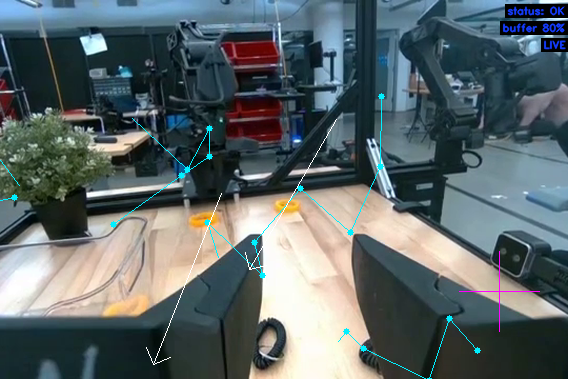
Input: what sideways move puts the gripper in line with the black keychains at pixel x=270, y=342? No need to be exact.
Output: 19 millimetres left.
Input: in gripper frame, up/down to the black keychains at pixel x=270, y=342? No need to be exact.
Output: 203 millimetres down.
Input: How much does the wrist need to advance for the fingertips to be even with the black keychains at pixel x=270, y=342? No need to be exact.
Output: About 174 millimetres.
